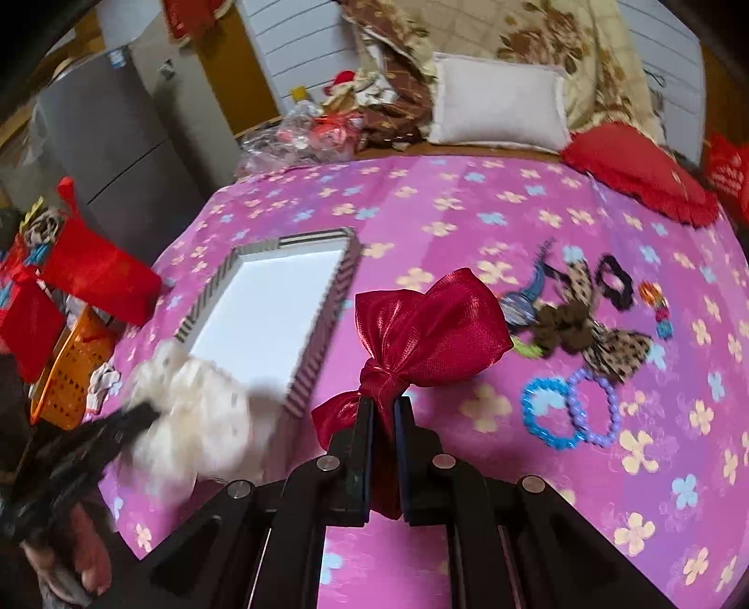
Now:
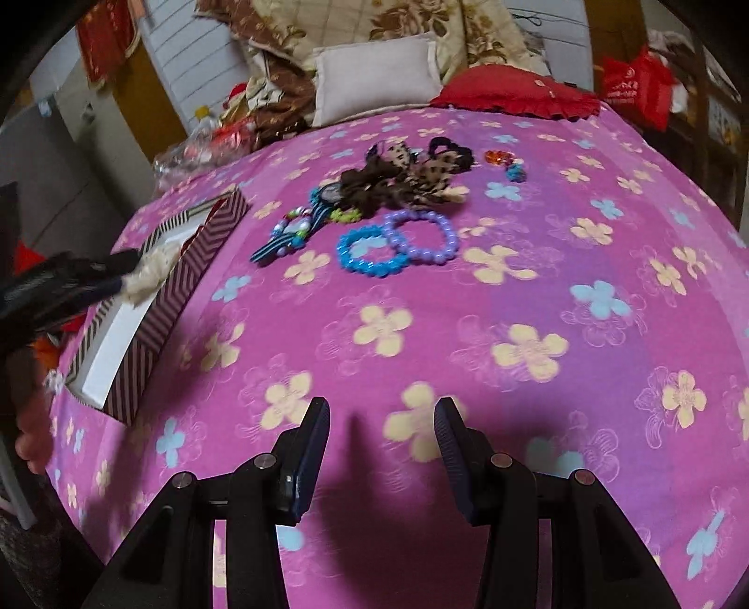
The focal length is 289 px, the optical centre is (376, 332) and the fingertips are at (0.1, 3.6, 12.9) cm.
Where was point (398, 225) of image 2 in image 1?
[576, 383]
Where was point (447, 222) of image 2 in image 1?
[616, 397]
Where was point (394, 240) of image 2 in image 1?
[573, 404]
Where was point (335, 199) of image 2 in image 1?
[517, 322]
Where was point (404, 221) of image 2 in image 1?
[581, 379]
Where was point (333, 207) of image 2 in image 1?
[514, 331]
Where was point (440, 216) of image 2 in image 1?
[611, 386]
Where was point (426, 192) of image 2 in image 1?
[608, 354]
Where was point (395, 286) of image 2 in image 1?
[567, 463]
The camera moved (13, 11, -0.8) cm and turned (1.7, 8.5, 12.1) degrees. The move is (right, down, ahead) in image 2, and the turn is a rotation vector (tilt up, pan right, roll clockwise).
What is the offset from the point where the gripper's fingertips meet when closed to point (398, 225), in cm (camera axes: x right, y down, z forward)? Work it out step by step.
Same point in image 1: (576, 383)
Lens distortion: too large to triangulate
Depth ≈ 24.2 cm
Right of the camera ≈ 1.9 cm
Down from the camera ≈ -9.4 cm
From the fingertips = (right, down, depth) - fingertips = (1.9, -9.4, 24.2) - (0.1, 3.6, 12.9) = (1.8, -13.0, 11.3) cm
If I closed now, would that point be between the fingertips? no
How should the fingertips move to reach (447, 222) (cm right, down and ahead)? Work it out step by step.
Same point in image 1: (616, 397)
Lens distortion: too large to triangulate
Depth ≈ 21.9 cm
Right of the camera ≈ 5.8 cm
Down from the camera ≈ -9.0 cm
From the fingertips = (right, down, depth) - fingertips = (5.8, -9.0, 21.9) - (0.1, 3.6, 12.9) = (5.7, -12.6, 9.0) cm
If I closed now, would that point be between the fingertips? no
